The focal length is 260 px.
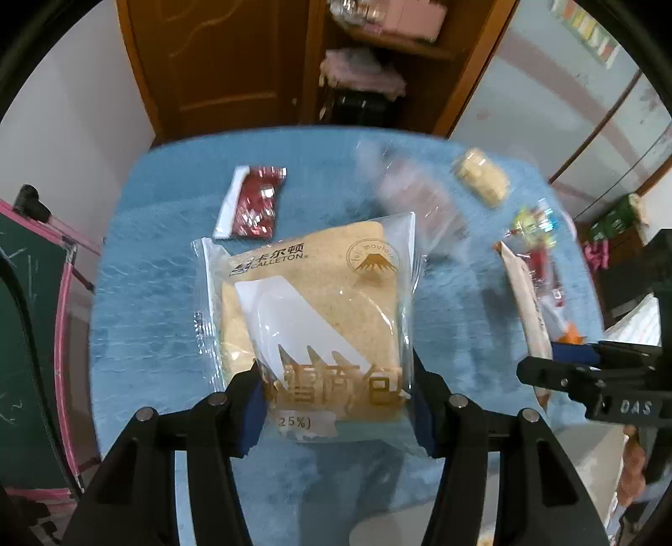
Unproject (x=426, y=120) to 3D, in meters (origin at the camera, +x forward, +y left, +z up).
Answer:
(0.675, -0.297, 0.529)

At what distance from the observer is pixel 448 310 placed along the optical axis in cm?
20.5

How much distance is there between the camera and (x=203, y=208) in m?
0.210

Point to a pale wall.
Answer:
(76,97)

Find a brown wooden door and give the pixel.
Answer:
[219,62]

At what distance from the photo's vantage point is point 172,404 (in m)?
0.151

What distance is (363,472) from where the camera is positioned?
152mm

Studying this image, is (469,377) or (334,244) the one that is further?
(469,377)

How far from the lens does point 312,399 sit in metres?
0.093

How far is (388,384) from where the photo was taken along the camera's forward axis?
9.0 centimetres

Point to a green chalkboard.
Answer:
[29,294]

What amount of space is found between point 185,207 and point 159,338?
123 mm

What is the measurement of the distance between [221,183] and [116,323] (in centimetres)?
16.5

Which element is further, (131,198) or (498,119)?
(498,119)

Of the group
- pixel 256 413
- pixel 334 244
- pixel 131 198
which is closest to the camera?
pixel 256 413

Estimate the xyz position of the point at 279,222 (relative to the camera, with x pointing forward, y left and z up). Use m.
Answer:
(0.213, 0.047, 0.053)

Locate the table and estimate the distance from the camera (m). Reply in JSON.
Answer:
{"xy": [139, 253], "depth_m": 0.187}

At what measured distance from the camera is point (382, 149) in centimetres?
26.4

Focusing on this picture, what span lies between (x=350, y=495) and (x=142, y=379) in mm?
182

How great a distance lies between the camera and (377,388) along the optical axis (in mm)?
90

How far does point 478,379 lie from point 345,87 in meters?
0.950
